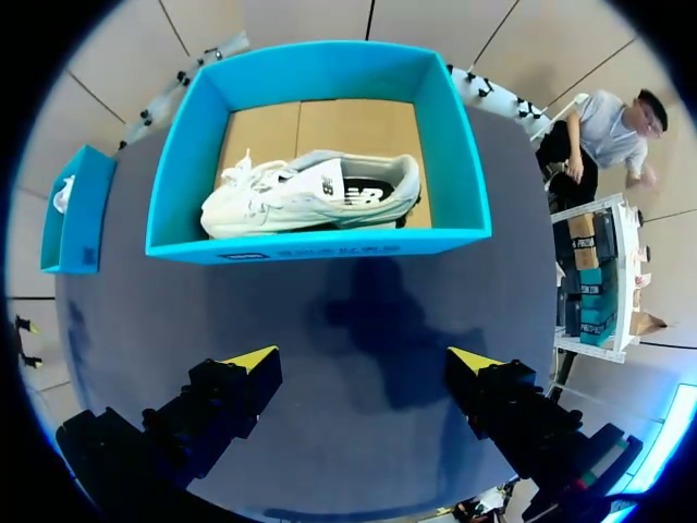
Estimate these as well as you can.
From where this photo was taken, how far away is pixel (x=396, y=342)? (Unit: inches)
In camera coordinates, pixel (x=396, y=342) has a depth of 13.0 inches.
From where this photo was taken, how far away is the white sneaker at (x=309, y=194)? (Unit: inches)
In camera coordinates, the white sneaker at (x=309, y=194) has a depth of 8.4 inches.
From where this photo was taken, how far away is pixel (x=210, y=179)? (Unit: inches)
In camera coordinates, pixel (x=210, y=179) has a depth of 11.6 inches.
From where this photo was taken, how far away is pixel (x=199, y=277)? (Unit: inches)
In camera coordinates, pixel (x=199, y=277) has a depth of 11.9 inches.
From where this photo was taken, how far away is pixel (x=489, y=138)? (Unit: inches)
In camera coordinates, pixel (x=489, y=138) has a depth of 14.7 inches.
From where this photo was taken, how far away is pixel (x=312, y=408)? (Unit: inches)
In camera coordinates, pixel (x=312, y=408) has a depth of 12.2 inches.
